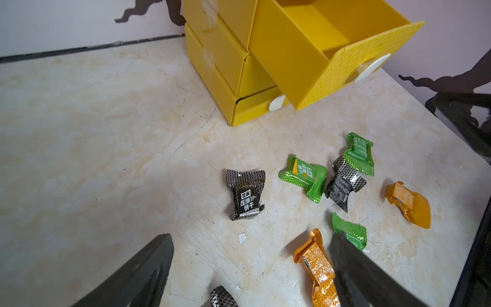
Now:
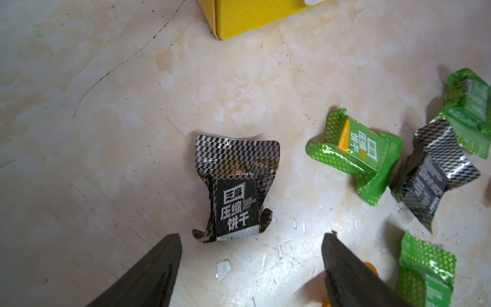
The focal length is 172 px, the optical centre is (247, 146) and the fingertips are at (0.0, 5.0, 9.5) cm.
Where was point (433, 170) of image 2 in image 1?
[342, 181]
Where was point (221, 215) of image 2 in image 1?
[241, 204]
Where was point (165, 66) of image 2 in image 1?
[207, 140]
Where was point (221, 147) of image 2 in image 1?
[237, 175]
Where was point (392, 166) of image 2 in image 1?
[323, 181]
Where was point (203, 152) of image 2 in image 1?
[229, 177]
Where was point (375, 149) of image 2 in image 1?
[310, 172]
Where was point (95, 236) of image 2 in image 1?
[178, 221]
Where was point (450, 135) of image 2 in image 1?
[346, 163]
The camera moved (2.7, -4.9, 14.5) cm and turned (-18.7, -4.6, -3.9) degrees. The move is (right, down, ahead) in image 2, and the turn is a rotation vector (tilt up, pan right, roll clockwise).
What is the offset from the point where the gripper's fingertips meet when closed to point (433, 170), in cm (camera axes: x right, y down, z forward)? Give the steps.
Same point in image 1: (342, 181)
Lens distortion: small
Without the rotation = (342, 181) rotated by (18.7, 4.6, 3.9) degrees = (358, 132)
Disparity in x = 358 − 433 = -75 px
Pixels from centre = 358 − 247 = 111 px
Depth = (focal length × move right − pixels from centre × move ahead) / disparity = (172 × 2.7 − 111 × 14.5) / (-75) = (464.4 − 1609.5) / (-75) = -1145.1 / (-75) = 15.3 cm
Right of the camera = (x − centre x) × depth / focal length = (433 − 247) × 15.3 / 172 = 16.5 cm
Down from the camera = (y − centre y) × depth / focal length = (170 − 146) × 15.3 / 172 = 2.1 cm
Offset = (right, down, depth) − fingertips = (16.5, 2.1, 15.3) − (0.0, 5.0, 9.5) = (16.5, -2.9, 5.8) cm
If I closed now, would that point be between the fingertips? no
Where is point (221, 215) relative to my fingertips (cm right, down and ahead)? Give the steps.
Same point in image 1: (241, 204)
Lens distortion: small
Without the rotation = (241, 204) rotated by (18.7, 4.6, 3.9) degrees = (253, 146)
Disparity in y = 146 − 215 = -69 px
Pixels from centre = 146 − 146 = 0 px
Depth = (focal length × move down − pixels from centre × move ahead) / disparity = (172 × (-4.9) − 0 × 14.5) / (-69) = (-842.8 − 0) / (-69) = -842.8 / (-69) = 12.2 cm
Right of the camera ≈ -1.8 cm
Down from the camera ≈ 4.6 cm
Offset = (right, down, depth) − fingertips = (-1.8, 4.6, 12.2) − (0.0, 5.0, 9.5) = (-1.8, -0.4, 2.7) cm
If I closed now, would that point be between the fingertips? no
